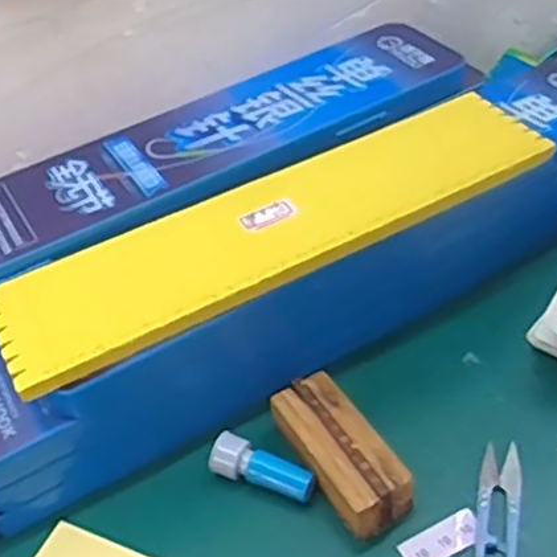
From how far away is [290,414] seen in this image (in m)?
0.48

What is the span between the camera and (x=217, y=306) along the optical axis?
445 millimetres

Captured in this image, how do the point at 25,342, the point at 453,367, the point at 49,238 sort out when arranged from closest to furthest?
the point at 25,342
the point at 49,238
the point at 453,367

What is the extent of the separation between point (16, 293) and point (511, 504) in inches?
11.96

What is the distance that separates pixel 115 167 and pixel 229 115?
0.298 feet

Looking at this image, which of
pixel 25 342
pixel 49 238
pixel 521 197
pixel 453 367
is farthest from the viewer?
pixel 521 197

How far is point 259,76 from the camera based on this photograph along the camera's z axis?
0.60 metres

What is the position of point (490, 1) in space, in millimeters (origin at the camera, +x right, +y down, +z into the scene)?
(185, -242, 691)

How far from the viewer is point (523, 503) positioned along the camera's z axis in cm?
45.5

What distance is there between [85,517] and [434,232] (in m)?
0.29

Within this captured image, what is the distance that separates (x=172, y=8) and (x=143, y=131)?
87mm

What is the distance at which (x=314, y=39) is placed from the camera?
0.61 m

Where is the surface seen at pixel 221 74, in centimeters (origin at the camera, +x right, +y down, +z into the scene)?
(-4.2, -15.1, 58.1)

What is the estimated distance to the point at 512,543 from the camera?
0.44 meters

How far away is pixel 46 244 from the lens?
47.5cm

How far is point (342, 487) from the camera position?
1.451 ft

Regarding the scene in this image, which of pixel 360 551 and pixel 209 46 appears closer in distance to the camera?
pixel 360 551

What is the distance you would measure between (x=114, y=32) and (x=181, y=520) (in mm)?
306

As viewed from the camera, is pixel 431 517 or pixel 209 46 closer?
pixel 431 517

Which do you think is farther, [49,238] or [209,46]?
[209,46]

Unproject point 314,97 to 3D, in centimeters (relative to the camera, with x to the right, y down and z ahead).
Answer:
(2.5, -13.0, 56.7)

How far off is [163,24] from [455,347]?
0.955 ft

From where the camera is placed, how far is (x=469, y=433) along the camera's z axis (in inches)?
19.51
